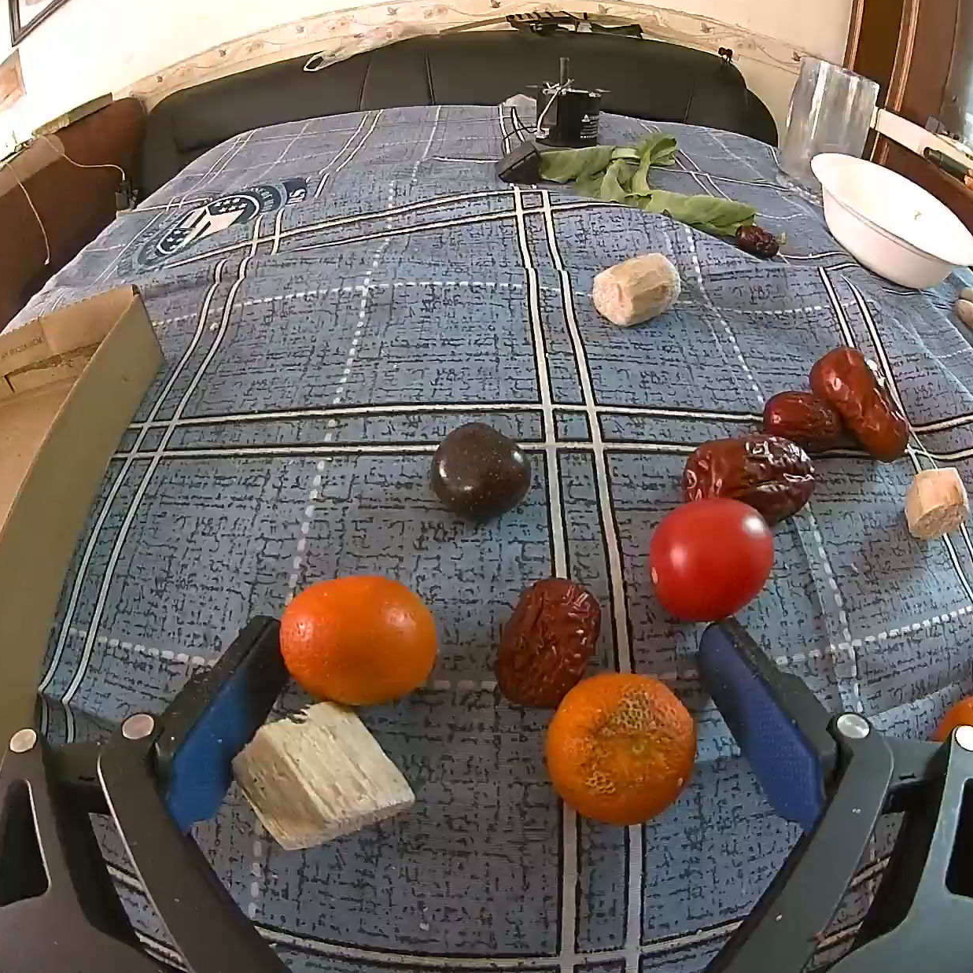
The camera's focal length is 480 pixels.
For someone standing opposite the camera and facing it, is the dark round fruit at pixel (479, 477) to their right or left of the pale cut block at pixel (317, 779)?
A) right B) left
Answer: B) left
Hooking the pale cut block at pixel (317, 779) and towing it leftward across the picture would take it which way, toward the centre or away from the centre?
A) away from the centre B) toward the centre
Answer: A) away from the centre
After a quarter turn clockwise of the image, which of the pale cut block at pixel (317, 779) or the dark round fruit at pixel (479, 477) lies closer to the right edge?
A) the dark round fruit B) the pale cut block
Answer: A) the dark round fruit
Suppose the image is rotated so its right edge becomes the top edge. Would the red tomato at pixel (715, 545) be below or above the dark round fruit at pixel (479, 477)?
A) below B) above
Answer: B) above
